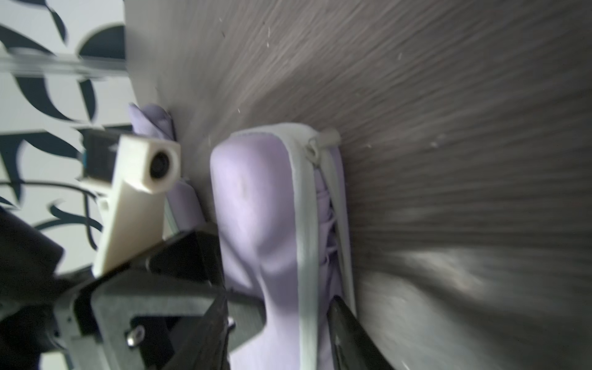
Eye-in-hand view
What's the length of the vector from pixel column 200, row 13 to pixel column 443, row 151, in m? 0.205 metres
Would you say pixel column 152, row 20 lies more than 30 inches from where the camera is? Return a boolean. False
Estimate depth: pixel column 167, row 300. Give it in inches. 4.1 inches
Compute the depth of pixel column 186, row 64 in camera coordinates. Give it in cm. 22.8 centimetres
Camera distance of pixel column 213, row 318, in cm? 7.9 centimetres
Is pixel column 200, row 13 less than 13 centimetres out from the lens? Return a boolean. False
